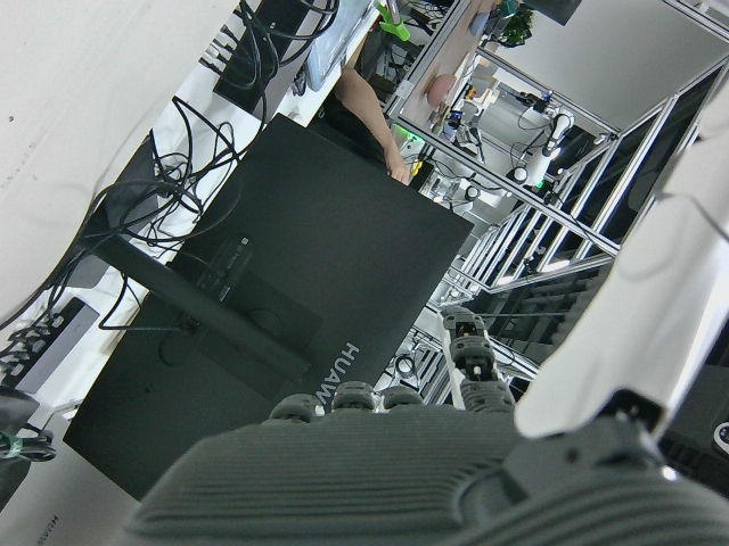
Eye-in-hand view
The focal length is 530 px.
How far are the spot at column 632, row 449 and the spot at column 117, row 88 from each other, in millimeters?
474 millimeters

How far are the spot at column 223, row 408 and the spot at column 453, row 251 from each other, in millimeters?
365 millimeters

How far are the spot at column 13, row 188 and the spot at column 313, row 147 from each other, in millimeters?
398 millimeters

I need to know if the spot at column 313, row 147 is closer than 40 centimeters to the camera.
No

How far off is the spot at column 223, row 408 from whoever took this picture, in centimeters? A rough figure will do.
70 centimeters

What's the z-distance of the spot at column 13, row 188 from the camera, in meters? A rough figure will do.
0.39 meters

